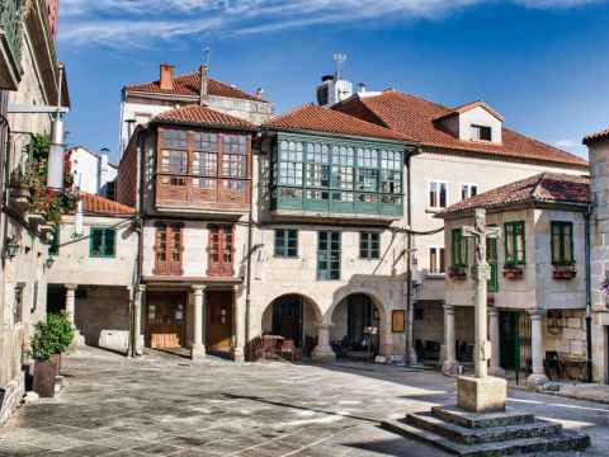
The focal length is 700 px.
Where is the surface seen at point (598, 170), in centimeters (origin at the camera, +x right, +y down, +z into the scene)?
(962, -189, 2264)

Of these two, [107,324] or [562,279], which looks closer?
[562,279]

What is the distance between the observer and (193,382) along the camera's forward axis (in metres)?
21.8

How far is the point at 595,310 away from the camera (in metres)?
22.4

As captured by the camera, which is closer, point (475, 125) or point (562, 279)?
point (562, 279)

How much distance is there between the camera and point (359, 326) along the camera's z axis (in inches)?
1354

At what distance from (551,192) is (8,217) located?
1713 cm

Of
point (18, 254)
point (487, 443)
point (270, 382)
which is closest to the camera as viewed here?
point (487, 443)

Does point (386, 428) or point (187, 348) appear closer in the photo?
point (386, 428)

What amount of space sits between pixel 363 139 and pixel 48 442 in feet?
68.4

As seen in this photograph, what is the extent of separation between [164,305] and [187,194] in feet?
20.8

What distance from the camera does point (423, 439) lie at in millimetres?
13493

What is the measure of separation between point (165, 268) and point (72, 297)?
3774mm

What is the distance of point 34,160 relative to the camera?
14963mm

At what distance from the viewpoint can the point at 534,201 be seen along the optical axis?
73.2 ft

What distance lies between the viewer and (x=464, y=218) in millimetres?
25825

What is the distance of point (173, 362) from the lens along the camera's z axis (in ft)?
89.9

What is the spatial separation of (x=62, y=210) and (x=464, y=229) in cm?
1055

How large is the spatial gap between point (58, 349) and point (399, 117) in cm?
2275

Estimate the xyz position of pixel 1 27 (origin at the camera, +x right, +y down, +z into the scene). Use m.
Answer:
(-3.47, -2.31, 8.10)

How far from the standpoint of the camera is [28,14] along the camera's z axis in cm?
1366

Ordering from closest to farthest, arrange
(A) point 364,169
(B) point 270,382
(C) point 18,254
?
(C) point 18,254, (B) point 270,382, (A) point 364,169

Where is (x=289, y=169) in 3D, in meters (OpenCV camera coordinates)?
(-0.61, -2.48, 29.32)
